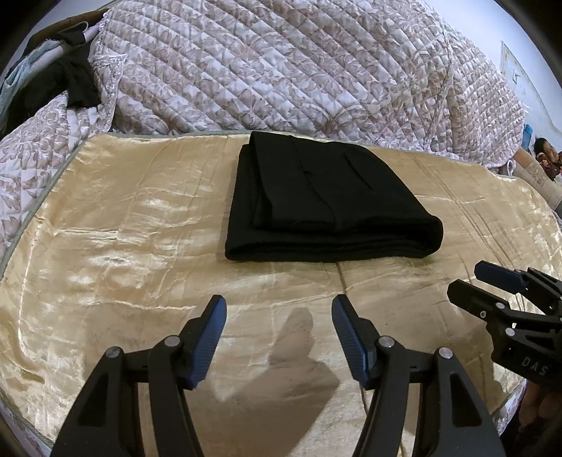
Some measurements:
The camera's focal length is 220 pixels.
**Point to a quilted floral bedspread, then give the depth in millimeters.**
(281, 70), 326mm

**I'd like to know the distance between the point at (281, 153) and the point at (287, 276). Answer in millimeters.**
150mm.

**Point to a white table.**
No white table in view, so I can't say.

